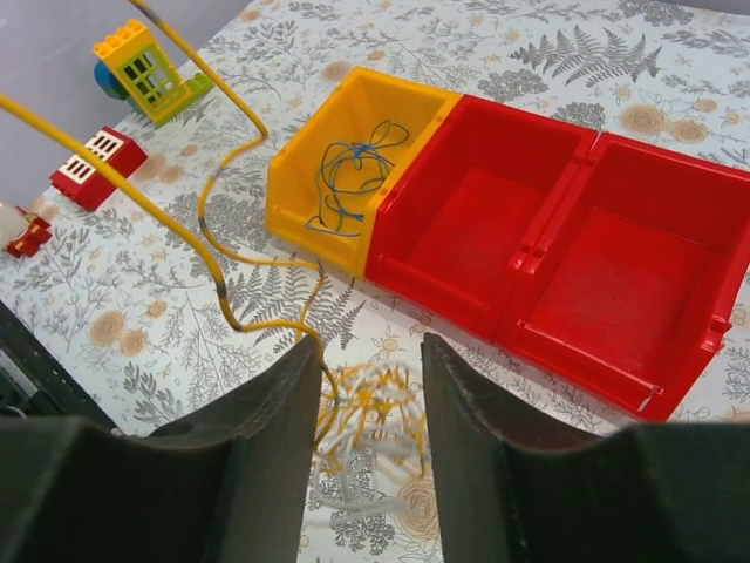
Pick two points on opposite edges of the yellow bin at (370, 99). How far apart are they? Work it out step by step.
Real span: about 18.2 cm
Edges: (302, 246), (393, 77)
Span in the image = sqrt((393 - 302)^2 + (246 - 77)^2) = 192 px
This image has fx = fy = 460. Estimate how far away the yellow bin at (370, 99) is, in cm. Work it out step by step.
Depth = focal length * real span / span in the image = 460 * 18.2 / 192 = 43.6 cm
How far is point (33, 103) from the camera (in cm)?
58.8
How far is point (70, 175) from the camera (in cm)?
55.1
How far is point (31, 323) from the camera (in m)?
0.495
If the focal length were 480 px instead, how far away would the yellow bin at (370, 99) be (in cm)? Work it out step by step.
Depth = focal length * real span / span in the image = 480 * 18.2 / 192 = 45.5 cm
